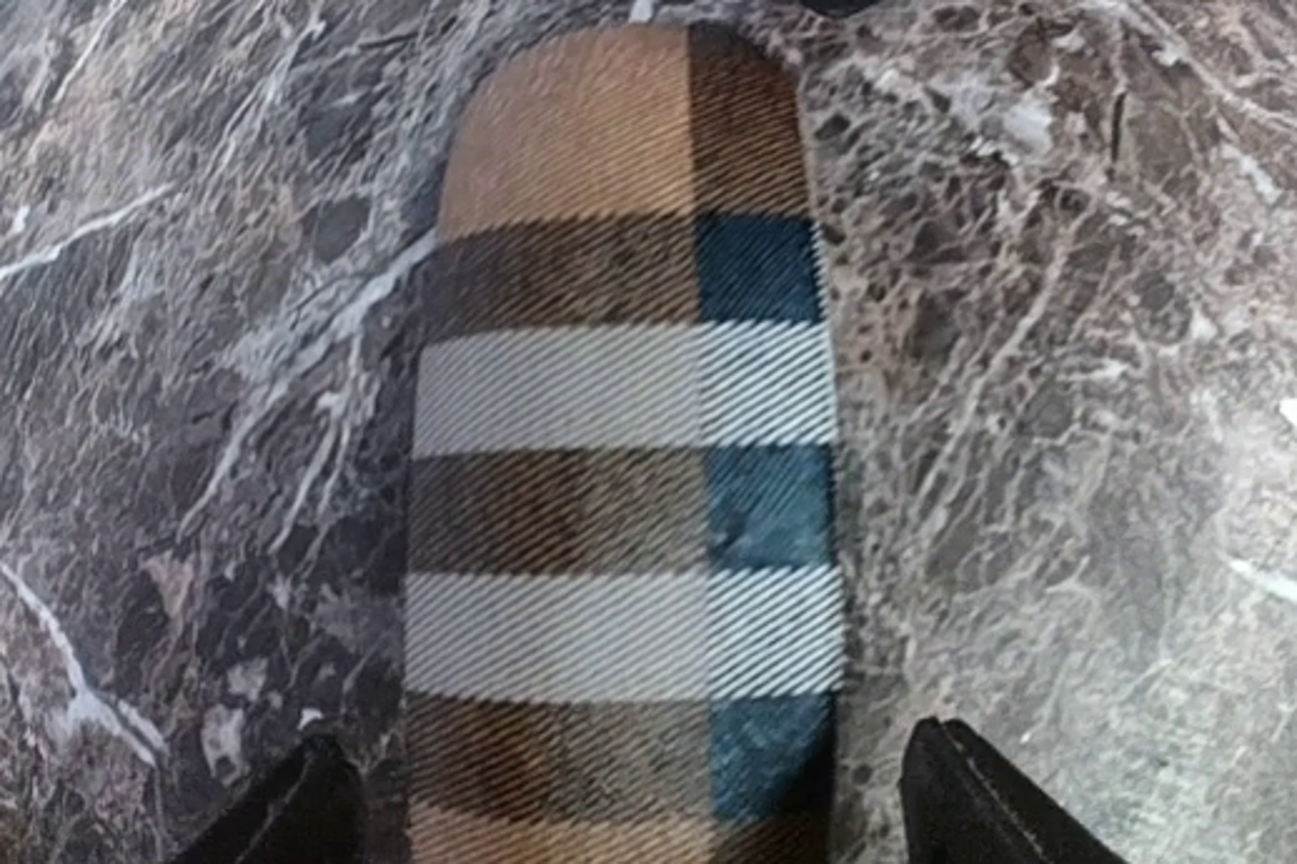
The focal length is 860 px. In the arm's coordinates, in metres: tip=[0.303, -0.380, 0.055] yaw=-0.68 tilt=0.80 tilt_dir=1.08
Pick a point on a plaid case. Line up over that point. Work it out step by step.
Plaid case: pixel (624, 617)
Going straight down, the gripper lands at: (656, 760)
Gap right in the image: about -0.004 m
Gap up in the image: about 0.020 m
Image right, in the arm's axes = (cos(yaw), sin(yaw)) = (cos(-0.68), sin(-0.68)) = (0.778, -0.629)
Image up, in the arm's axes = (-sin(yaw), cos(yaw)) = (0.629, 0.778)
Move = gap right * image right + gap up * image up = -0.004 * (0.778, -0.629) + 0.020 * (0.629, 0.778) = (0.009, 0.018) m
New position = tip + move = (0.303, -0.380) + (0.009, 0.018) = (0.312, -0.362) m
Distance to move = sqrt(0.009^2 + 0.018^2) = 0.02012 m
Lined up before moving (within 0.02 m)? 0.02012 >= 0.02, so no
